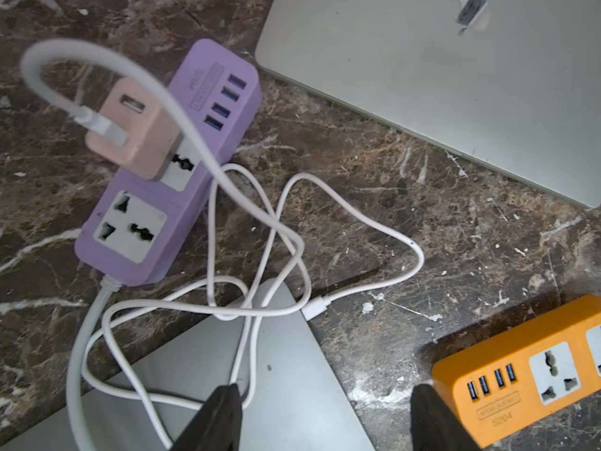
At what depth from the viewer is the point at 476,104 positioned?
244 mm

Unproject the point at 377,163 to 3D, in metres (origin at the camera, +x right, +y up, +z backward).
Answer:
(0.063, 0.047, -0.252)

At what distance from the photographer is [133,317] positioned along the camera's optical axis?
9.29 inches

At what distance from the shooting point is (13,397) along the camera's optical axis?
229mm

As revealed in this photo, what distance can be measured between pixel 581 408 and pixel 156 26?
1.469 ft

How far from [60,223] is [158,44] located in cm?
14.3

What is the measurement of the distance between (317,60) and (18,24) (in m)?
0.220

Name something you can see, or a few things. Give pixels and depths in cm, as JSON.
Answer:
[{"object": "purple power strip", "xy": [199, 88], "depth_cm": 21.8}, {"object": "dark grey laptop", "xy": [290, 430], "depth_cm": 22.3}, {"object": "silver laptop", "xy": [460, 88], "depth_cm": 24.4}, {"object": "pink charger", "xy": [133, 130], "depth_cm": 16.9}, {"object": "small connector", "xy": [317, 305], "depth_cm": 23.1}]

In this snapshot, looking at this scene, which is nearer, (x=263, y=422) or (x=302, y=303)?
(x=302, y=303)

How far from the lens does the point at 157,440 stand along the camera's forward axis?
219 millimetres

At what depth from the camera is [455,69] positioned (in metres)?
0.245

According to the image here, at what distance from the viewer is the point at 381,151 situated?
252 mm

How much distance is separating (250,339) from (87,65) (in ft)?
0.738

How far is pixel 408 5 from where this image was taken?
0.246m

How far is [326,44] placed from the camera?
242 millimetres

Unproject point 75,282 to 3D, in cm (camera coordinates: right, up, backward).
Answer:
(-15.8, -3.8, -23.6)

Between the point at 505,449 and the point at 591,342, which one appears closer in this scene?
the point at 591,342
